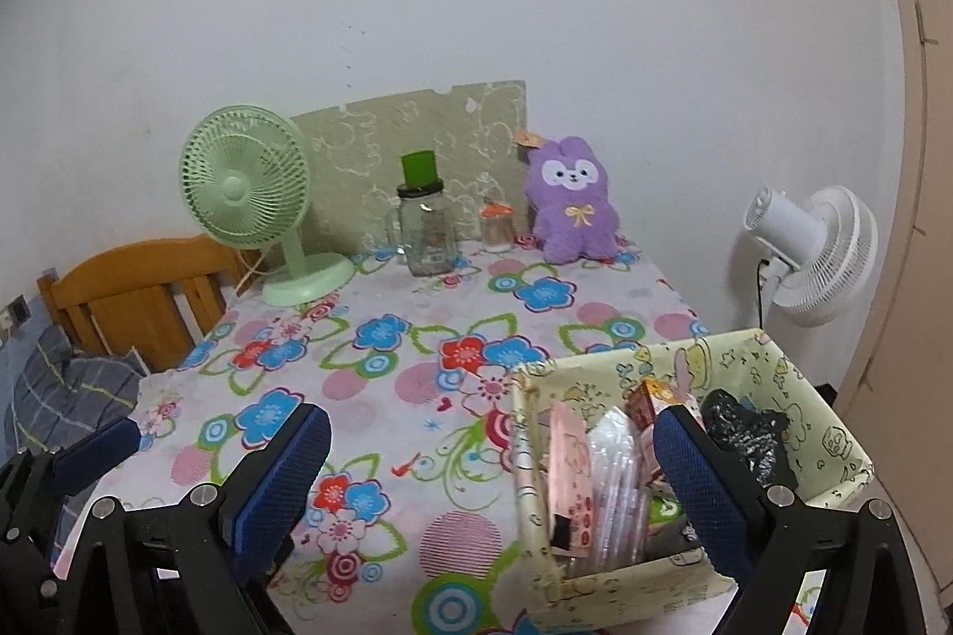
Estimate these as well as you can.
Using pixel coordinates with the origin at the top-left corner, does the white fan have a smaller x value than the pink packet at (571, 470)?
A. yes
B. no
B.
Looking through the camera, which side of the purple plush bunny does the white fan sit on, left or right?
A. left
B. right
B.
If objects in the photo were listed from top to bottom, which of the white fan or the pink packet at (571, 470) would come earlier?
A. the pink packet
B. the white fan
B.
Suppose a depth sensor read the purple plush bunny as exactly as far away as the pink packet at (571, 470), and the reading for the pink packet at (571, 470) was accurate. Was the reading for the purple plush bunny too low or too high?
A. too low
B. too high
A.
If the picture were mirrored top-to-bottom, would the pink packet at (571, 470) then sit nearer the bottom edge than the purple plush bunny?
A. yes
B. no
B.
